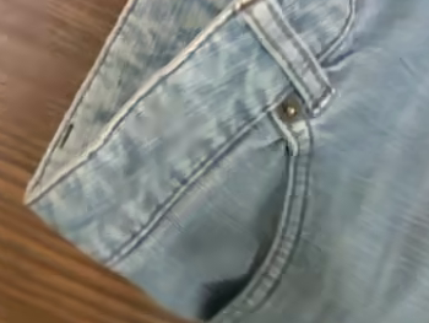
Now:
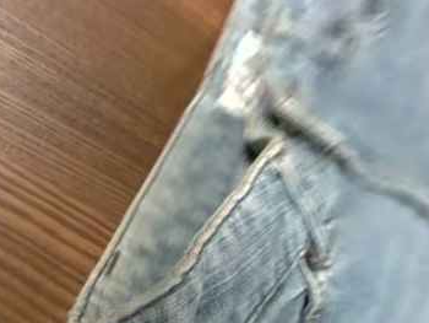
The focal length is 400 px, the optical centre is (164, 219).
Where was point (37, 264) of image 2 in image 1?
[14, 226]
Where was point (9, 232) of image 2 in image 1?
out of view
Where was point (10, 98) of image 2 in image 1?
out of view
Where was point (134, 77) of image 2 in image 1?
out of view
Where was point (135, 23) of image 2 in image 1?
out of view
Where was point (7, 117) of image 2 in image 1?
out of view
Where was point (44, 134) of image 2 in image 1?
out of view
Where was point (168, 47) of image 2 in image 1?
out of view
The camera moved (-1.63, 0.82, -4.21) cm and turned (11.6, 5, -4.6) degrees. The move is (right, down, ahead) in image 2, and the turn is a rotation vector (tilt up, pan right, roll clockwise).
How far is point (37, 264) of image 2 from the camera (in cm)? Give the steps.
Same point in image 1: (14, 226)
Lens distortion: small
With the camera's turn undone = (14, 226) rotated by (-11.6, -5, 4.6) degrees = (-35, 296)
Shift in x = -35 − 37 = -72 px
Pixels from centre = -35 − 164 = -199 px
Depth = (focal length × move right − pixels from centre × move ahead) ÷ shift = (400 × (-1.63) − (-199) × (-4.21)) ÷ (-72) = (-652 − 837.79) ÷ (-72) = -1489.79 ÷ (-72) = 20.7 cm
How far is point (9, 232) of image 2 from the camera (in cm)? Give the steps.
Same point in image 1: out of view, so can't triangulate
Depth ≈ 20.5 cm
